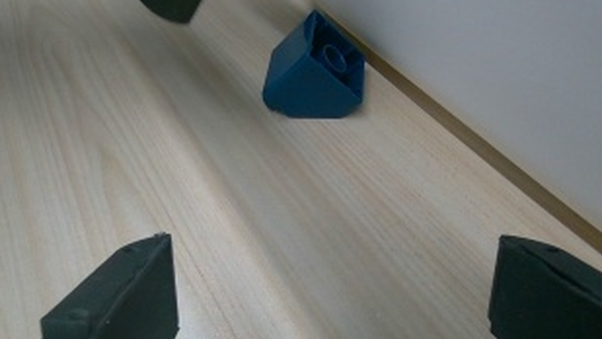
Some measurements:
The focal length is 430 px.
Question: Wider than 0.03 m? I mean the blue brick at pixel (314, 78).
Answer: Yes.

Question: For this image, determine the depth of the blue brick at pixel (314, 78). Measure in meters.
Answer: 0.173 m.

